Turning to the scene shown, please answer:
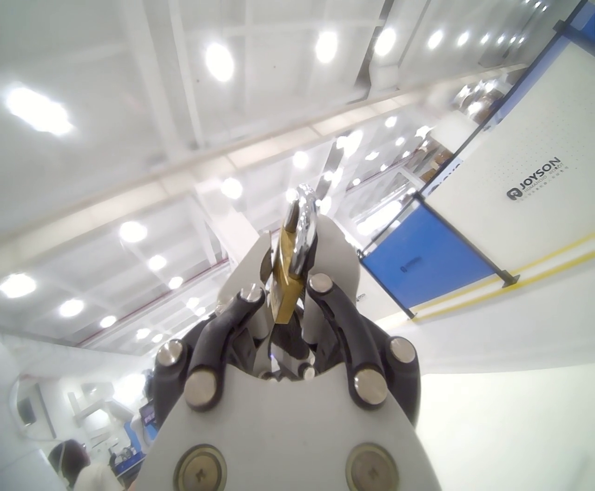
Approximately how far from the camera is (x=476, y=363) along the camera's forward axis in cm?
146.4

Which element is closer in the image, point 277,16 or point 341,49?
point 277,16

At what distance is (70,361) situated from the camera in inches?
162.82

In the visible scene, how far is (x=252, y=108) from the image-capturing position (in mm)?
3291

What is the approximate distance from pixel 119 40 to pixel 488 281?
4.263 meters

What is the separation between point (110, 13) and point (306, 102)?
8.846 ft

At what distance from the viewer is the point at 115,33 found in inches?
75.03

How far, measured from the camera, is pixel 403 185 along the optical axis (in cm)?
667.6

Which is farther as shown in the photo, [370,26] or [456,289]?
[370,26]

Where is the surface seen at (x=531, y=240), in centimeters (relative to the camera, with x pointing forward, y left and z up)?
(162.5, -190.7, -2.5)

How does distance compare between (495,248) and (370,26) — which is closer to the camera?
(495,248)

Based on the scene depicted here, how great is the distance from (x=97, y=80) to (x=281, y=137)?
2194mm

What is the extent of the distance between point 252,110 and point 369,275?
3104 millimetres

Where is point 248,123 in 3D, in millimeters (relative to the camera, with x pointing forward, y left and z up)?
(3427, 646, 1754)

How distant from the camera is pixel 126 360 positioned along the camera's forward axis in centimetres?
536.5

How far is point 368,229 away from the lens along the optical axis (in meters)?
6.147

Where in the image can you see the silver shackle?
(304, 219)

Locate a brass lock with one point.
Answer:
[285,278]

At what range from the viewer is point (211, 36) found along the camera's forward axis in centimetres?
239.0
